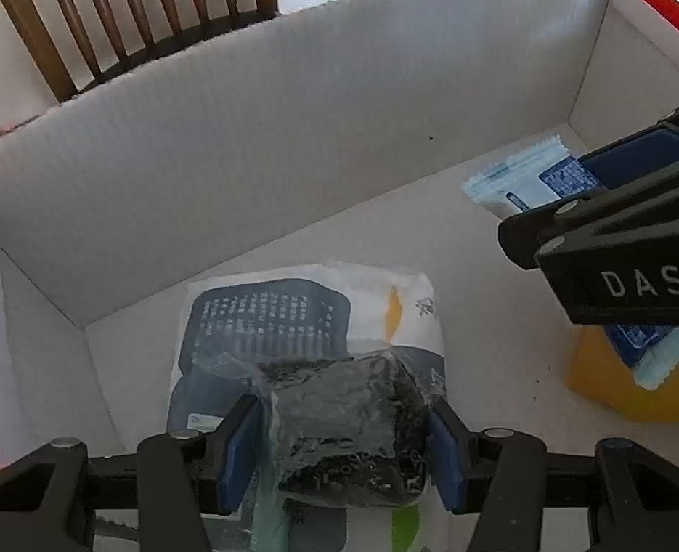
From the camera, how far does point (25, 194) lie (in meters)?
0.157

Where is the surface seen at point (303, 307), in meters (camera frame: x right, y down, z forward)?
(-0.012, 0.010, 0.175)

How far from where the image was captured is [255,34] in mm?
156

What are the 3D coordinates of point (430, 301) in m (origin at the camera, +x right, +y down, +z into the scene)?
(0.032, 0.009, 0.188)

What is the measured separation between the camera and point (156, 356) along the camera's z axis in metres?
0.220

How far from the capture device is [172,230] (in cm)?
20.7

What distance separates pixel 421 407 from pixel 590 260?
0.058 meters

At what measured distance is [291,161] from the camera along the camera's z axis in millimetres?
208

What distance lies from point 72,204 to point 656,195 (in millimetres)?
173

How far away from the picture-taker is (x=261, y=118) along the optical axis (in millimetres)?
184

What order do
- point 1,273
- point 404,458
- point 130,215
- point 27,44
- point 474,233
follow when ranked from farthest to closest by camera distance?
1. point 27,44
2. point 474,233
3. point 130,215
4. point 1,273
5. point 404,458

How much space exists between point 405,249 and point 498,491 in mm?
168

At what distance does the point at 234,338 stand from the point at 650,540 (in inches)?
5.29

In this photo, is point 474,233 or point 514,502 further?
point 474,233

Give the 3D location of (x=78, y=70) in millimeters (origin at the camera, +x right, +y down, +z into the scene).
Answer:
(-440, -348, 797)

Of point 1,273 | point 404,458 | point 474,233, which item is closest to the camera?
point 404,458

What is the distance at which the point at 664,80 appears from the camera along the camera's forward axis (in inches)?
7.68

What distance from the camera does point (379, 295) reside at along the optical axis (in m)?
0.186

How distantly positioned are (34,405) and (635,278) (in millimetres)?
155

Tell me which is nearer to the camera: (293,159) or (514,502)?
(514,502)

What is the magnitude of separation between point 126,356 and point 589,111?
255mm

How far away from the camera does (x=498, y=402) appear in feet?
0.672
